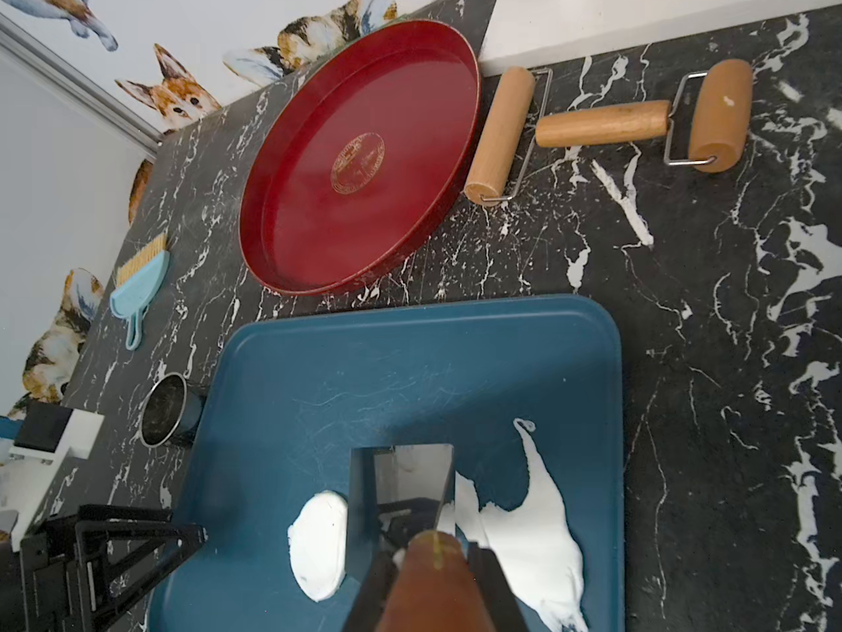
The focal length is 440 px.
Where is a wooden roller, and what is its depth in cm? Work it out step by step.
Location: (505, 121)
Endpoints: (479, 204), (521, 67)
Size in pixels = √((521 - 479)² + (204 - 67)²) = 143 px
Physical size ≈ 11.3 cm
Distance from the camera = focal length · physical size / size in pixels = 440 · 11.3 / 143 = 34.8 cm
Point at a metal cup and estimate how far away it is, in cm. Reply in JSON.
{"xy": [174, 405], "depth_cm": 45.4}
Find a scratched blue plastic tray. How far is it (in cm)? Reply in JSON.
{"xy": [324, 386], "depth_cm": 38.2}
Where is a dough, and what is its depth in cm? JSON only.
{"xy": [315, 535], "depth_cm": 32.8}
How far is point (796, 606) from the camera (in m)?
0.20
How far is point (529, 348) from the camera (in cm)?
29.7
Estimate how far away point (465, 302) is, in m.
0.33
